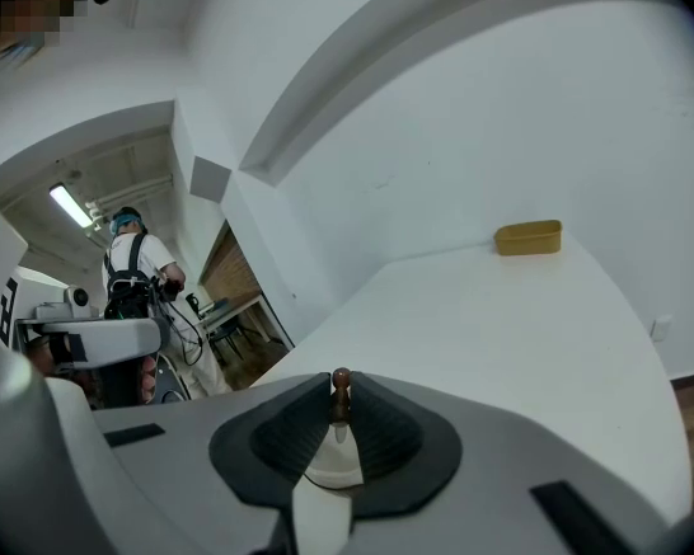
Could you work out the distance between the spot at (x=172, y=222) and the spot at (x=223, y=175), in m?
roughly 4.615 m
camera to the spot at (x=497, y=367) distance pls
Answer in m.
roughly 0.192 m
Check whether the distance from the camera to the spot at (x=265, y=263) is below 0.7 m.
no
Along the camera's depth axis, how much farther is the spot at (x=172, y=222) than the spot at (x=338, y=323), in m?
roughly 3.151 m
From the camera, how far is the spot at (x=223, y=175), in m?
roughly 0.876 m
